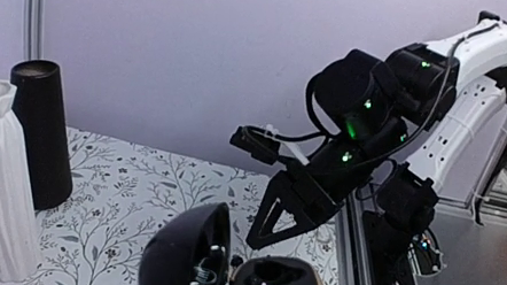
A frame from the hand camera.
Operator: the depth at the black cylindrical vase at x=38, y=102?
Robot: 17.8 inches.
